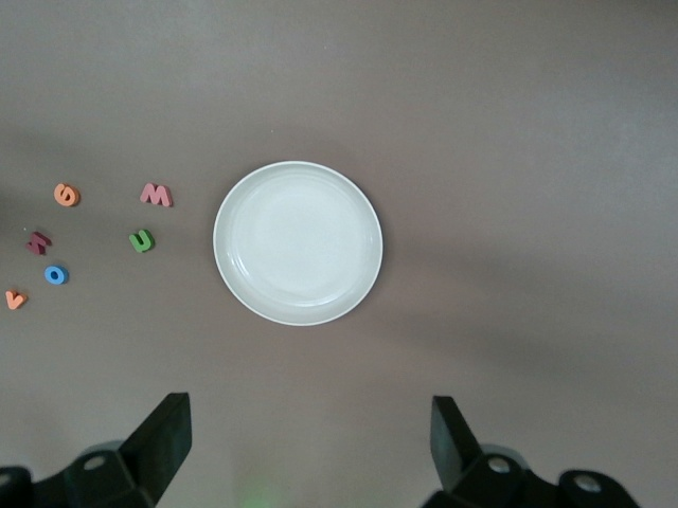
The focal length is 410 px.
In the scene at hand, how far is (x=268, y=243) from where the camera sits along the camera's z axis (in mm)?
501

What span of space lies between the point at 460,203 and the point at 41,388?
2.079ft

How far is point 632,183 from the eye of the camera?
46.3cm

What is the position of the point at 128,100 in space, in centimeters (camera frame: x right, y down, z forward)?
(-24.4, -17.8, 46.5)

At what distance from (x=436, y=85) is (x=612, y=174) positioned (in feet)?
0.738

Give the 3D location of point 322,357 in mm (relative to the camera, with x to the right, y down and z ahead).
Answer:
(-26, 135, 546)

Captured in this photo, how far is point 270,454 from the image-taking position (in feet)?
1.962

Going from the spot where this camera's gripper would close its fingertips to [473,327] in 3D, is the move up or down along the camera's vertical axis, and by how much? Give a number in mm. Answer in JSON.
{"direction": "down", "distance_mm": 32}

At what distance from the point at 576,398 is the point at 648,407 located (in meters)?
0.096

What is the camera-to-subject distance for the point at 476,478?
0.100 metres

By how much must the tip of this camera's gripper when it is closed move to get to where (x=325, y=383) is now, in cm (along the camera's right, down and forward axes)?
(-1.1, 11.5, 39.4)

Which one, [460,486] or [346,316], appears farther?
[346,316]

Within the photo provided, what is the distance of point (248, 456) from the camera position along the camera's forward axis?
0.601 metres

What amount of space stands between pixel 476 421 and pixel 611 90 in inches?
17.28

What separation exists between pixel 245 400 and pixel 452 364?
0.290m

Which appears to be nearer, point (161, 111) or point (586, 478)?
point (586, 478)

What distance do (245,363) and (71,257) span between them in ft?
0.861

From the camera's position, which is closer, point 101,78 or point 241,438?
point 101,78

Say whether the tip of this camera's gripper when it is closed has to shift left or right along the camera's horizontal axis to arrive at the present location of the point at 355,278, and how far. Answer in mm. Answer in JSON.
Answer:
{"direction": "right", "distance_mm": 27}

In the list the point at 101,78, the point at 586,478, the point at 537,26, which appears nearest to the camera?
the point at 586,478

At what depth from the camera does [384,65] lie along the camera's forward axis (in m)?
0.441

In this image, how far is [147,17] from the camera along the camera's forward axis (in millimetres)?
439

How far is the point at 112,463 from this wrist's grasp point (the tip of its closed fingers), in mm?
76

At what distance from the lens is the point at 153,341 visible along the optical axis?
554mm

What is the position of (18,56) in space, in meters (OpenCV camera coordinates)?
(-0.363, -0.224, 0.457)

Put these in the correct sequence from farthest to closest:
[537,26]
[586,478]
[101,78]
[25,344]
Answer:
[25,344], [101,78], [537,26], [586,478]

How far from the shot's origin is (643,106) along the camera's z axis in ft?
1.444
